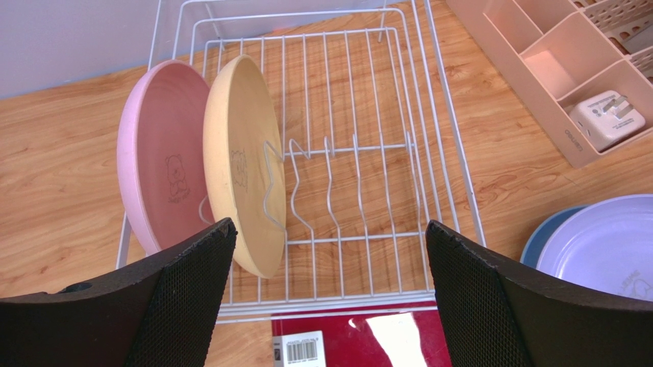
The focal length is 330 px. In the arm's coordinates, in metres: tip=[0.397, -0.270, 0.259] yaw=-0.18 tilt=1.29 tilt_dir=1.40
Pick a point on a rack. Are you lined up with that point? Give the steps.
Rack: at (370, 181)
Going straight down, the gripper lands at: (333, 290)
Error right in the picture ≈ 0.045 m
Error up in the picture ≈ 0.132 m
Picture right, in the arm's axes = (cos(yaw), sin(yaw)) = (cos(-0.18), sin(-0.18)) = (0.984, -0.179)
Picture up, in the arm's axes = (-sin(yaw), cos(yaw)) = (0.179, 0.984)
Move = error right · picture right + error up · picture up = 0.045 · (0.984, -0.179) + 0.132 · (0.179, 0.984) = (0.068, 0.122) m
Target = tip + move = (0.397, -0.270) + (0.068, 0.122) = (0.465, -0.148) m
Length of the move = √(0.068² + 0.122²) = 0.140 m
Lined up (within 0.02 m)? 0.140 ≥ 0.02, so no
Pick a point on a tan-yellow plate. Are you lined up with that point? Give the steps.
Tan-yellow plate: at (241, 126)
Going straight down, the gripper lands at: (333, 290)
Error right in the picture ≈ -0.087 m
Error up in the picture ≈ 0.135 m
Picture right, in the arm's axes = (cos(yaw), sin(yaw)) = (cos(-0.18), sin(-0.18)) = (0.984, -0.179)
Picture up, in the arm's axes = (-sin(yaw), cos(yaw)) = (0.179, 0.984)
Move = error right · picture right + error up · picture up = -0.087 · (0.984, -0.179) + 0.135 · (0.179, 0.984) = (-0.061, 0.148) m
Target = tip + move = (0.397, -0.270) + (-0.061, 0.148) = (0.336, -0.122) m
Length of the move = √((-0.061)² + 0.148²) = 0.160 m
Lined up (within 0.02 m)? 0.160 ≥ 0.02, so no
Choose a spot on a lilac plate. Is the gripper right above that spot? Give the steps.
Lilac plate: at (597, 253)
Going straight down, the gripper lands at: (333, 290)
Error right in the picture ≈ 0.278 m
Error up in the picture ≈ 0.035 m
Picture right, in the arm's axes = (cos(yaw), sin(yaw)) = (cos(-0.18), sin(-0.18)) = (0.984, -0.179)
Picture up, in the arm's axes = (-sin(yaw), cos(yaw)) = (0.179, 0.984)
Move = error right · picture right + error up · picture up = 0.278 · (0.984, -0.179) + 0.035 · (0.179, 0.984) = (0.280, -0.015) m
Target = tip + move = (0.397, -0.270) + (0.280, -0.015) = (0.677, -0.285) m
Length of the move = √(0.280² + (-0.015)²) = 0.280 m
Lined up (within 0.02 m)? 0.280 ≥ 0.02, so no
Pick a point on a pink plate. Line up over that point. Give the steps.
Pink plate: at (161, 184)
Going straight down, the gripper lands at: (333, 290)
Error right in the picture ≈ -0.145 m
Error up in the picture ≈ 0.070 m
Picture right, in the arm's axes = (cos(yaw), sin(yaw)) = (cos(-0.18), sin(-0.18)) = (0.984, -0.179)
Picture up, in the arm's axes = (-sin(yaw), cos(yaw)) = (0.179, 0.984)
Move = error right · picture right + error up · picture up = -0.145 · (0.984, -0.179) + 0.070 · (0.179, 0.984) = (-0.130, 0.095) m
Target = tip + move = (0.397, -0.270) + (-0.130, 0.095) = (0.267, -0.175) m
Length of the move = √((-0.130)² + 0.095²) = 0.161 m
Lined up before moving (within 0.02 m)? 0.161 ≥ 0.02, so no
